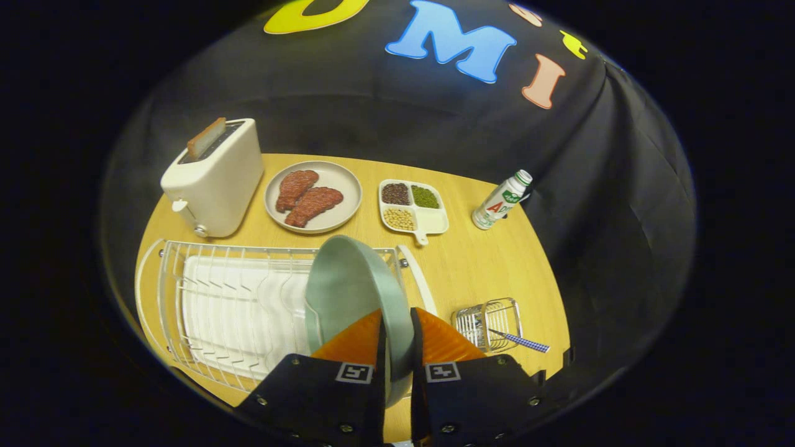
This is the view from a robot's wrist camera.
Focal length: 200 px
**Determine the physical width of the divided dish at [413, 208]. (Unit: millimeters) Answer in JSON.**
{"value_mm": 161}

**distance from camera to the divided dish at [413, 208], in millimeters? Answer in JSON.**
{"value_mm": 445}

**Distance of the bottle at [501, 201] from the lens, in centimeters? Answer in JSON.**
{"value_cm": 41.9}

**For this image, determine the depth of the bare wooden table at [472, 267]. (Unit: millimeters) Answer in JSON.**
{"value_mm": 420}

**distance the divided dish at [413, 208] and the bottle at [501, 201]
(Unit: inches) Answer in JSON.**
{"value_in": 8.0}

